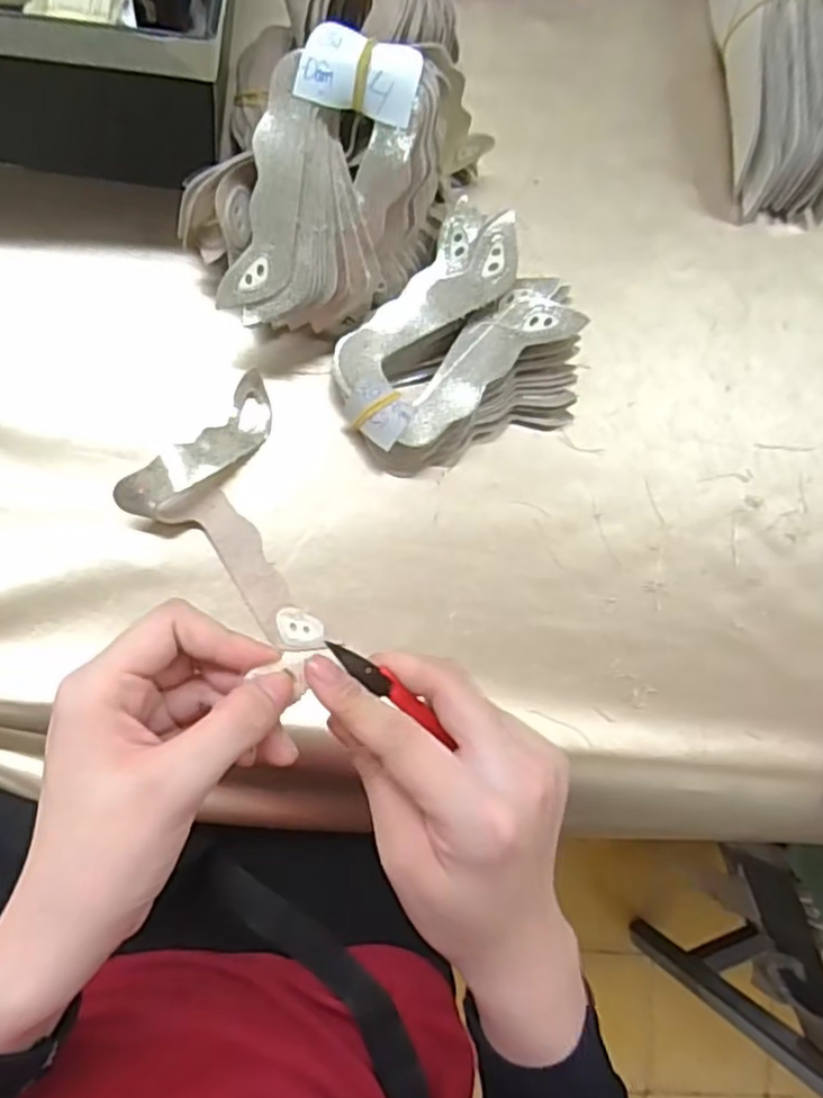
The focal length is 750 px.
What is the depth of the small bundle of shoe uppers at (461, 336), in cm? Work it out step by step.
Opposite edges: (351, 430), (560, 281)
Actual size: about 13.6 cm
Size in pixels = sqrt((560 - 351)^2 + (430 - 281)^2) = 257 px
Distance from the camera = focal length * actual size / size in pixels = 750 * 13.6 / 257 = 39.7 cm
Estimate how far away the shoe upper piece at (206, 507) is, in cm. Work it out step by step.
Opposite edges: (148, 462), (328, 652)
Actual size: about 13.4 cm
Size in pixels = sqrt((328 - 148)^2 + (652 - 462)^2) = 262 px
Distance from the camera = focal length * actual size / size in pixels = 750 * 13.4 / 262 = 38.4 cm
